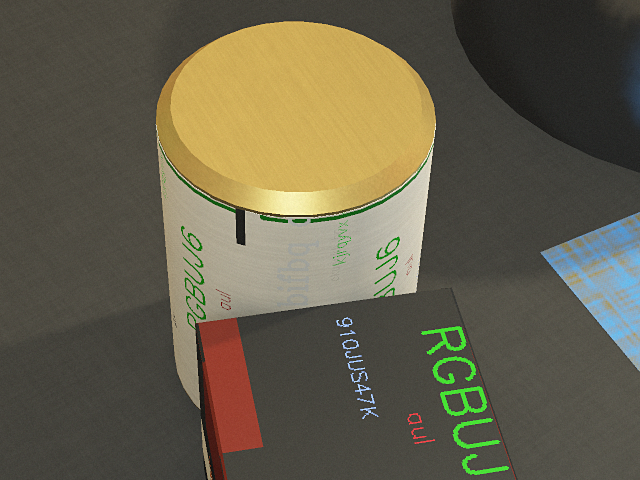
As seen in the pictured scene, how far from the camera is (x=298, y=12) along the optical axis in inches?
22.54

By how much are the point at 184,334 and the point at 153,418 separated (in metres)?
0.037

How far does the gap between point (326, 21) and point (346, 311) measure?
219mm

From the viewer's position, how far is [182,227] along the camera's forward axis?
1.240 feet

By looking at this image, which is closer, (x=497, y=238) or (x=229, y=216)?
(x=229, y=216)

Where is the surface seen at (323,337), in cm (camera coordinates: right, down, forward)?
(0.1, 2.5, 37.2)

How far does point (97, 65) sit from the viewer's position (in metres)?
0.548

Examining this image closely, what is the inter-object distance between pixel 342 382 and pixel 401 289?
1.80 inches

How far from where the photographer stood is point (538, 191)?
0.509 m

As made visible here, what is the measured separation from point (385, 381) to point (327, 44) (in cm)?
9.5

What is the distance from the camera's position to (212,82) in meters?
0.379

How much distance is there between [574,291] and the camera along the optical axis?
1.567ft

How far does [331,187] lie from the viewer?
354 millimetres

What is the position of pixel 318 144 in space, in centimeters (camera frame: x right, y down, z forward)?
(0.0, -2.4, 36.4)

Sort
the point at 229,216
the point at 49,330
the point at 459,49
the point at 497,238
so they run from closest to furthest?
the point at 229,216 → the point at 49,330 → the point at 497,238 → the point at 459,49

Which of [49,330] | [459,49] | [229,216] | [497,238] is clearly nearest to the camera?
[229,216]

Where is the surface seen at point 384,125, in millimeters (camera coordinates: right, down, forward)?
(17, -30, 370)

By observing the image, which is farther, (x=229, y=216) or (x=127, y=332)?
(x=127, y=332)

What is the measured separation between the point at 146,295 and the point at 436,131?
0.424 ft

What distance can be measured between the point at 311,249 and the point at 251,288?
0.077 ft

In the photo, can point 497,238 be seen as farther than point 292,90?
Yes

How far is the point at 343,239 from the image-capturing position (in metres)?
0.363

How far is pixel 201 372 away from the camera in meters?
0.375
